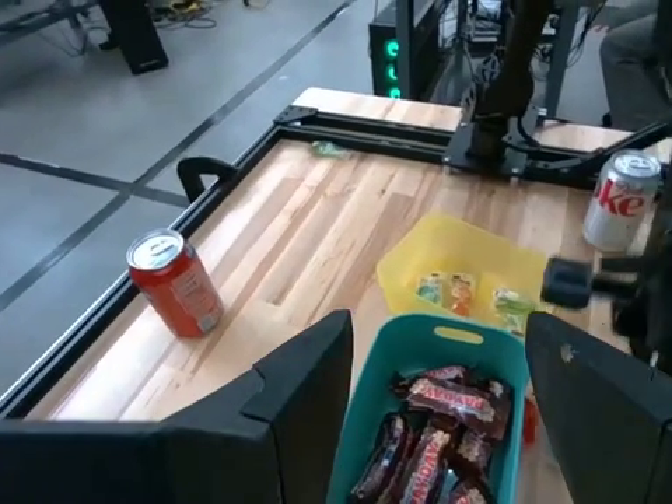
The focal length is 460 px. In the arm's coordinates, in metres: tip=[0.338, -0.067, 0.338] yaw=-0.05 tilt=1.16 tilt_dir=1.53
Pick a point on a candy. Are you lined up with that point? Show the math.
Candy: at (395, 433)
Where the gripper would land if lowered vertically: below the picture
Error right in the picture ≈ -0.026 m
Error up in the picture ≈ 0.120 m
Picture right, in the arm's axes = (cos(yaw), sin(yaw)) = (cos(-0.05), sin(-0.05)) = (0.999, -0.050)
Picture up, in the arm's axes = (-sin(yaw), cos(yaw)) = (0.050, 0.999)
Move = error right * picture right + error up * picture up = -0.026 * (0.999, -0.050) + 0.120 * (0.050, 0.999) = (-0.020, 0.121) m
Goal = tip + move = (0.338, -0.067) + (-0.020, 0.121) = (0.318, 0.054) m
Distance to move = sqrt((-0.020)^2 + 0.121^2) = 0.123 m
Lined up (within 0.02 m)? 0.123 >= 0.02, so no
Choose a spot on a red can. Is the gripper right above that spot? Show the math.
Red can: at (168, 273)
Where the gripper would land if lowered vertically: below the picture
Error right in the picture ≈ -0.248 m
Error up in the picture ≈ 0.244 m
Picture right, in the arm's axes = (cos(yaw), sin(yaw)) = (cos(-0.05), sin(-0.05)) = (0.999, -0.050)
Picture up, in the arm's axes = (-sin(yaw), cos(yaw)) = (0.050, 0.999)
Move = error right * picture right + error up * picture up = -0.248 * (0.999, -0.050) + 0.244 * (0.050, 0.999) = (-0.236, 0.256) m
Goal = tip + move = (0.338, -0.067) + (-0.236, 0.256) = (0.102, 0.189) m
Distance to move = sqrt((-0.236)^2 + 0.256^2) = 0.348 m
Lined up (within 0.02 m)? 0.348 >= 0.02, so no
